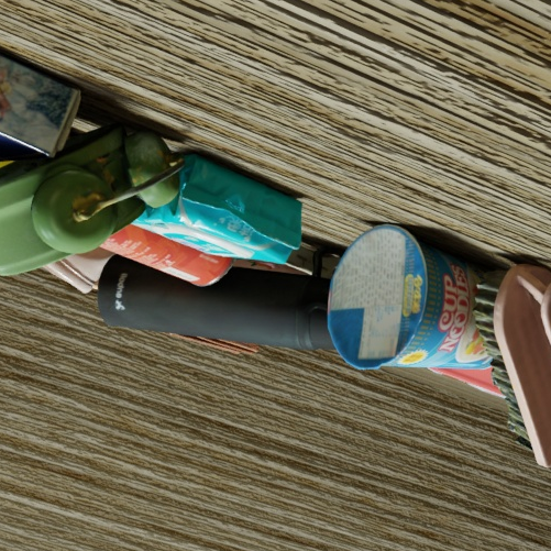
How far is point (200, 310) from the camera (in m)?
0.857
